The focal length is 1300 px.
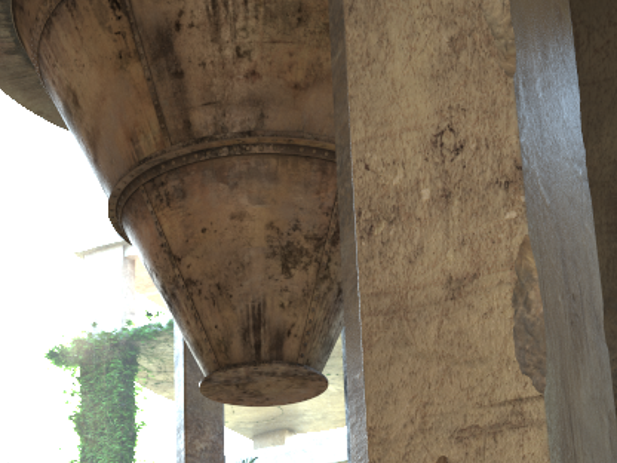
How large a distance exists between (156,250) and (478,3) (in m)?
3.82

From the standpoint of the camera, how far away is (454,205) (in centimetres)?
462

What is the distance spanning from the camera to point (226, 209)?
794 centimetres

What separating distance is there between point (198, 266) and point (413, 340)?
3686mm

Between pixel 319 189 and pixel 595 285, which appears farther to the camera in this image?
pixel 319 189

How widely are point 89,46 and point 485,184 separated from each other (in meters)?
4.30

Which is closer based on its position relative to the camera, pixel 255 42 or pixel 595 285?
pixel 595 285

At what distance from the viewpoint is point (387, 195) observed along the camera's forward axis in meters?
4.76

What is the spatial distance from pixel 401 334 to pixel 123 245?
42603 millimetres

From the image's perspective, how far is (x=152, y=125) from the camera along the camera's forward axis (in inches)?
318

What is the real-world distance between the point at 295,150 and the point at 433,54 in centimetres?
310

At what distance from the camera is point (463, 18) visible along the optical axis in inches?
193

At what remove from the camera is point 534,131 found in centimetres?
486

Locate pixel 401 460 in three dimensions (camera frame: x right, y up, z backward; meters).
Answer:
(0.31, -0.77, -4.35)

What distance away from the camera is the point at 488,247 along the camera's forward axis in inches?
177

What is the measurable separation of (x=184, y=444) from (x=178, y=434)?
0.22m

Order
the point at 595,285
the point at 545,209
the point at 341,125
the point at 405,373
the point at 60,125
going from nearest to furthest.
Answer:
the point at 405,373
the point at 545,209
the point at 595,285
the point at 341,125
the point at 60,125

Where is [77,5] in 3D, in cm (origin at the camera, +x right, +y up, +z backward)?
(-143, 139, -829)

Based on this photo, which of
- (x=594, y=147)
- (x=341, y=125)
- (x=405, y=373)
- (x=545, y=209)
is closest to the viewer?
(x=405, y=373)

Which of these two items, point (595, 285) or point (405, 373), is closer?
point (405, 373)

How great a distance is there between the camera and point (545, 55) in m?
5.30

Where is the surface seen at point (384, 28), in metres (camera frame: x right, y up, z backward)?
(0.28, 0.74, -5.04)

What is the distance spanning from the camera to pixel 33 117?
26676 mm
